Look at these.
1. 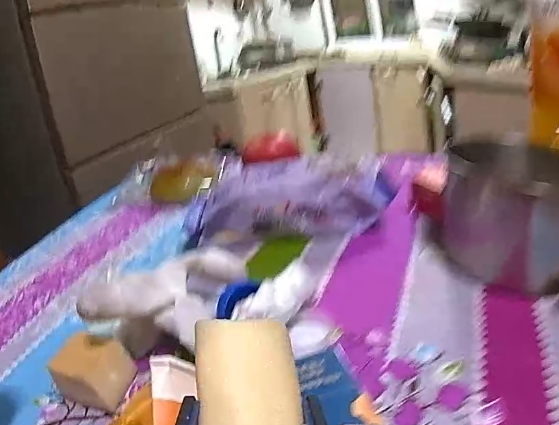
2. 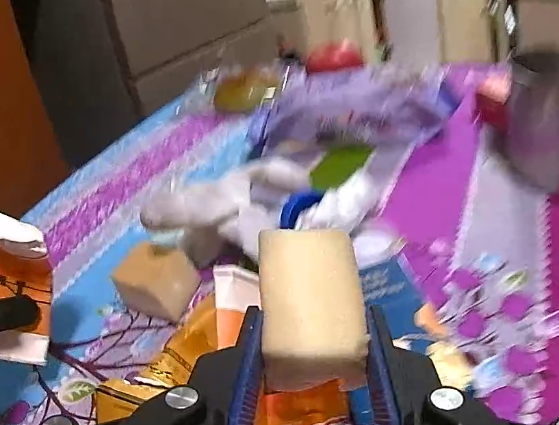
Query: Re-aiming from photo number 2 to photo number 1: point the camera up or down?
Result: up
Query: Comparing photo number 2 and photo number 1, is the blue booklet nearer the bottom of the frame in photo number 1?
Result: yes
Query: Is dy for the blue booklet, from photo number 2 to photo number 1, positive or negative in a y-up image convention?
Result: negative
